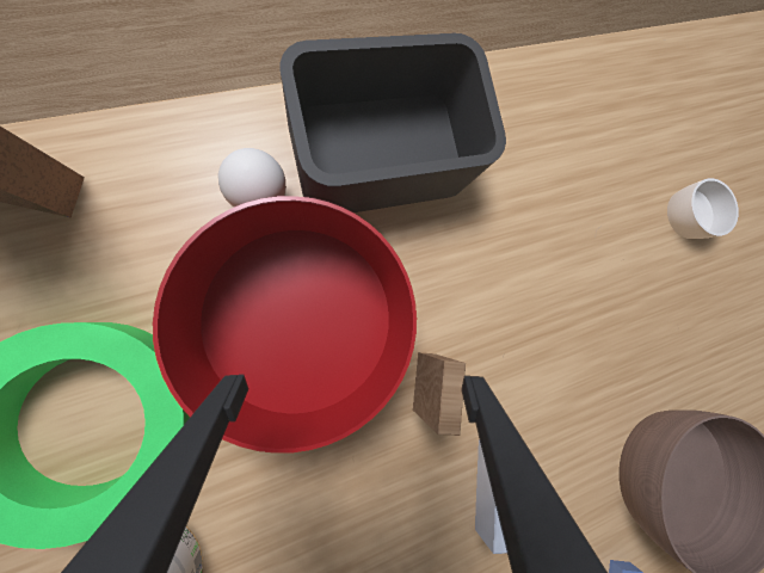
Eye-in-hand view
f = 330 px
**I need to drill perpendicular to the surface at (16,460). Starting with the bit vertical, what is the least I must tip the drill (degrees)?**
90

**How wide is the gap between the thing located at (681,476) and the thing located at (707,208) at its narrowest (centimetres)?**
14.2

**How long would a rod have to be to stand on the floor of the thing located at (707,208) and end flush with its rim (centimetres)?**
1.6

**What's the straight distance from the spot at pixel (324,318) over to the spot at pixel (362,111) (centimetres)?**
15.1

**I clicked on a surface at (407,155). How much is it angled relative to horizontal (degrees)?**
0

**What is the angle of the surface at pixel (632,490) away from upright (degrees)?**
13

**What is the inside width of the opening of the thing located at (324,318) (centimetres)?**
12.4

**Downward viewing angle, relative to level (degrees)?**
78

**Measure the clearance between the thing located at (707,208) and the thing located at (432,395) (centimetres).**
24.4

